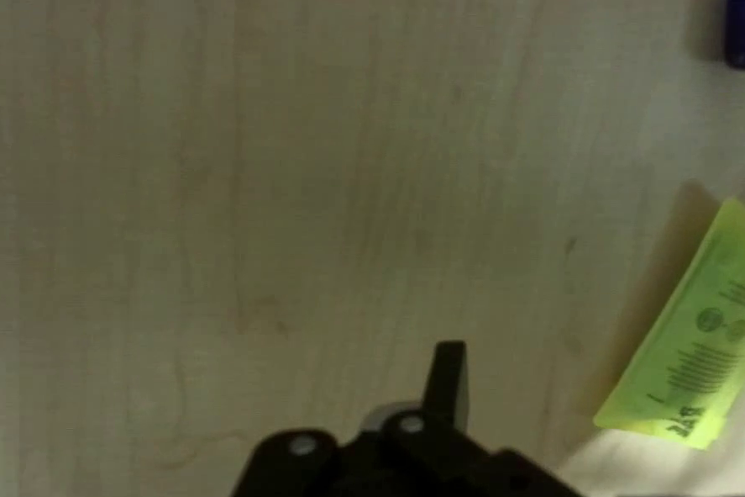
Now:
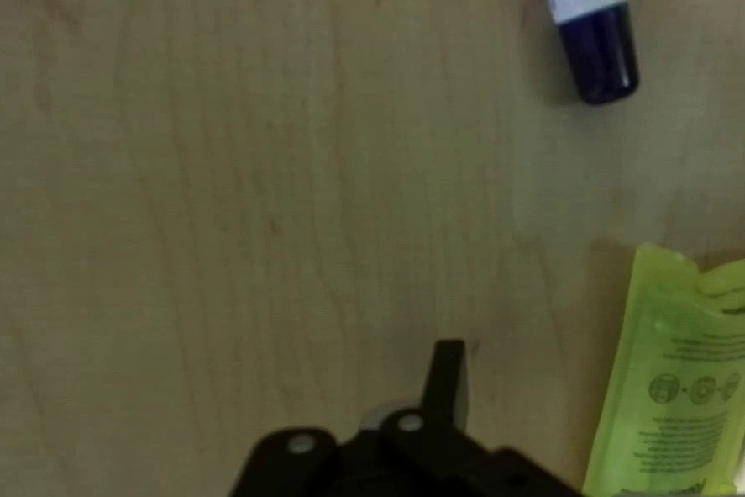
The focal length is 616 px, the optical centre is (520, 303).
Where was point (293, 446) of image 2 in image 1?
on the gripper
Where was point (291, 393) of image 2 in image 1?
[425, 241]
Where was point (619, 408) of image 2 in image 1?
[668, 326]
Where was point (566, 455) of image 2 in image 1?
[609, 358]
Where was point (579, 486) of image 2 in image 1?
[608, 385]
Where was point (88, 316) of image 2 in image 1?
[297, 128]
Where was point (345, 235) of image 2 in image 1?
[508, 120]
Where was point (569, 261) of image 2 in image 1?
[664, 194]
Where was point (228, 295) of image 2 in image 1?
[405, 143]
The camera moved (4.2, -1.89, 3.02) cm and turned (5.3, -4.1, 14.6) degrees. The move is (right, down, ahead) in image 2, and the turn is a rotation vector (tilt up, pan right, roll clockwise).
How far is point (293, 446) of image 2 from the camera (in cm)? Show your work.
Same point in image 1: it moves with the camera, so can't triangulate
Depth by eye: about 10.4 cm
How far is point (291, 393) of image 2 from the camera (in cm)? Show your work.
Same point in image 1: (425, 241)
Lens distortion: small
Corrected for the turn = (425, 241) rotated by (-5.3, 4.1, -14.6) degrees = (464, 318)
Shift in x = 464 - 291 = 173 px
Pixels from centre = 464 - 520 = -56 px
Depth = (focal length * move right - pixels from centre * move ahead) / shift = (616 * 4.2 - (-56) * 3.02) / 173 = (2587.2 - (-169.12)) / 173 = 2756.32 / 173 = 15.9 cm
